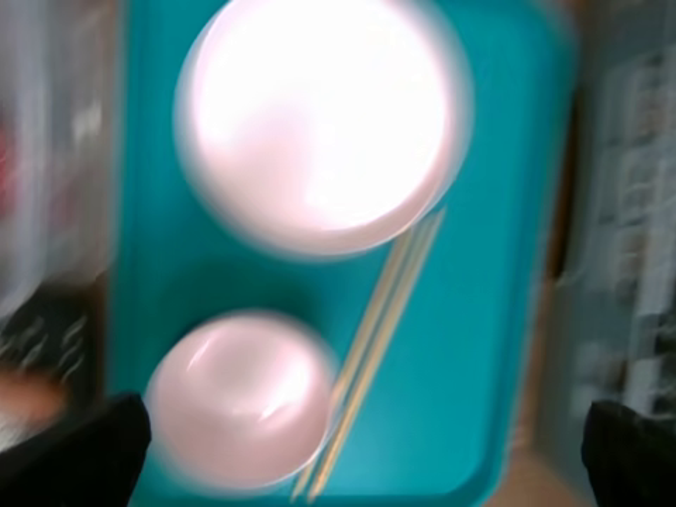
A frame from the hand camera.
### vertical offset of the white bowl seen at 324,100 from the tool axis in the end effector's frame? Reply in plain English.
For the arm to point straight at the white bowl seen at 324,100, its up/down shift in gripper coordinates is 2.8 centimeters up.

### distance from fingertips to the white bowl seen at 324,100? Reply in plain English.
The straight-line distance between the gripper tips and the white bowl seen at 324,100 is 26.7 centimeters.

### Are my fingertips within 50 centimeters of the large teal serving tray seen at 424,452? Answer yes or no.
Yes

